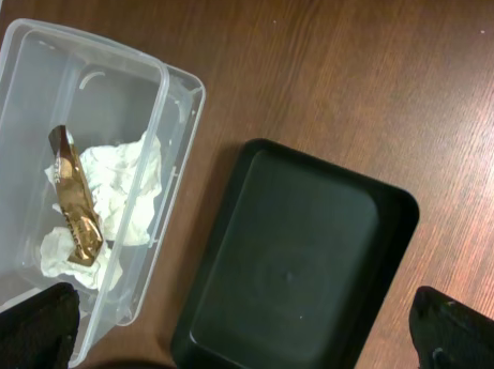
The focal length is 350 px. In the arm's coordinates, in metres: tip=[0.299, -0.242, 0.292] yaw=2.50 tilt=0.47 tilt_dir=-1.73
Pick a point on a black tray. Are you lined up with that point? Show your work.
Black tray: at (315, 224)
Going straight down, the gripper lands at: (305, 204)
Error right in the image ≈ 0.010 m
Error up in the image ≈ -0.022 m
Image right, in the arm's axes = (cos(yaw), sin(yaw)) = (cos(2.50), sin(2.50)) = (-0.801, 0.598)
Image up, in the arm's axes = (-sin(yaw), cos(yaw)) = (-0.598, -0.801)
Move = error right × image right + error up × image up = 0.010 × (-0.801, 0.598) + (-0.022) × (-0.598, -0.801) = (0.005, 0.024) m
Target = tip + move = (0.299, -0.242) + (0.005, 0.024) = (0.304, -0.218) m
Distance to move = √(0.005² + 0.024²) = 0.025 m
Lined up (within 0.02 m)? 0.025 ≥ 0.02, so no
